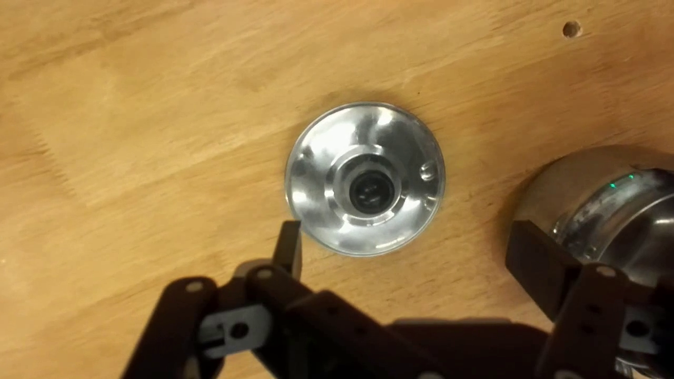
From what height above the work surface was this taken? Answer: 229 mm
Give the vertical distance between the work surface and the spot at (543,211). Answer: 35 mm
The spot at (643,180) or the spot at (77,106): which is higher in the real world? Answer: The spot at (643,180)
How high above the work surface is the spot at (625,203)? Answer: 67 mm
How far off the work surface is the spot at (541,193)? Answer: 22 mm
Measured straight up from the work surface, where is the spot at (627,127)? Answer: 0 mm
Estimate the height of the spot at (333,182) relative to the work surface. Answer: 17 mm
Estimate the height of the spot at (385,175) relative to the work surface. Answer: 26 mm
